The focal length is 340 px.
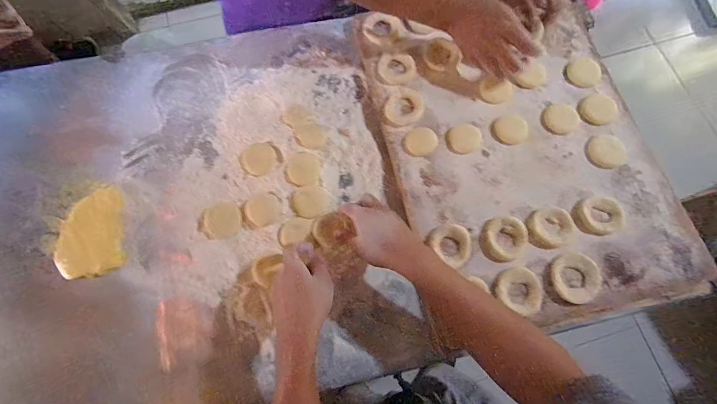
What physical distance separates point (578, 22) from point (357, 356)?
693 mm

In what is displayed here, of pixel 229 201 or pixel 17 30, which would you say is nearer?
pixel 229 201

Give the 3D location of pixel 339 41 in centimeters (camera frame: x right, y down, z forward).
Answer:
(-3.7, -30.5, 65.3)

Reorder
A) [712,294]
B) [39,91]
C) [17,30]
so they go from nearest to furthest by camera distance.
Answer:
[712,294] < [39,91] < [17,30]

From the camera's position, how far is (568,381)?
14.83 inches

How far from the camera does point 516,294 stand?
0.501 m

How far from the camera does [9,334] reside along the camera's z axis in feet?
1.682

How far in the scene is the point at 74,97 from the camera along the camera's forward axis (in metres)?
0.625

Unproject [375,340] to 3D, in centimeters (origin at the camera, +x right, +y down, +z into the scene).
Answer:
(2.5, 20.6, 51.1)

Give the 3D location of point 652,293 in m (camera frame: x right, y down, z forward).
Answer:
(0.442, 0.137, 0.514)

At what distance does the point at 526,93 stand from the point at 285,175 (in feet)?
1.444

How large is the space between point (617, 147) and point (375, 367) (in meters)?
0.531

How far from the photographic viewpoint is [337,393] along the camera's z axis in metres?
0.480

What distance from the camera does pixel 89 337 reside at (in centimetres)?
51.7

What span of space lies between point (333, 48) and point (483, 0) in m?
0.270

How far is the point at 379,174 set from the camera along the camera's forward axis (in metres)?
0.579

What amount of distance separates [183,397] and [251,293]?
0.165m

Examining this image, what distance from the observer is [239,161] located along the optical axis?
1.916 ft

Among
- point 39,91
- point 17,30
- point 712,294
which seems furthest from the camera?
point 17,30

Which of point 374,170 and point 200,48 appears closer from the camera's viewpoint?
point 374,170

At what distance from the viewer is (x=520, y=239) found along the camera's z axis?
1.710 ft

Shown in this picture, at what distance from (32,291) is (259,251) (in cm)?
35.5

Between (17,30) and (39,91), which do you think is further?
(17,30)
